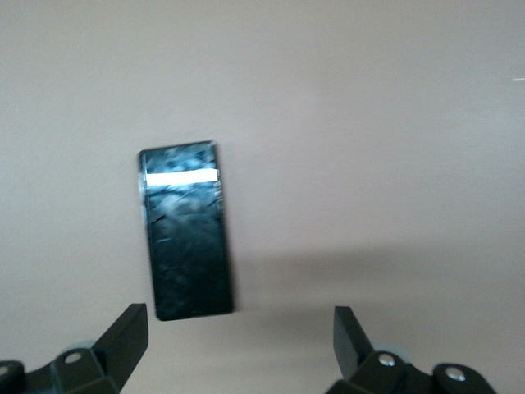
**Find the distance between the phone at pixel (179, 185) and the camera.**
28.5 cm.

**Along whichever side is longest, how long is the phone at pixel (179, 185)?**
15.3 cm.

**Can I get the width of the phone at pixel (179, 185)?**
6.8 cm.

